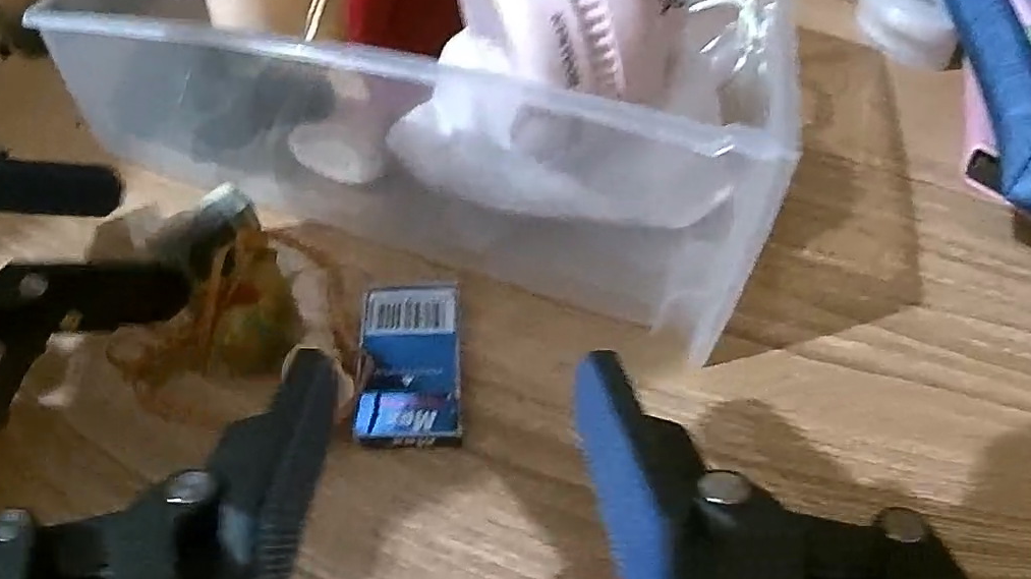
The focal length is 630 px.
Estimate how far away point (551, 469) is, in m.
0.145
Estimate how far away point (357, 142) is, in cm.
16.4
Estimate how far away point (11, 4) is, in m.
0.291
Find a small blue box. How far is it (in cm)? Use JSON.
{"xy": [411, 366], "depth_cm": 16.1}
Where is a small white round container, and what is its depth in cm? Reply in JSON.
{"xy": [910, 10], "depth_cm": 24.7}
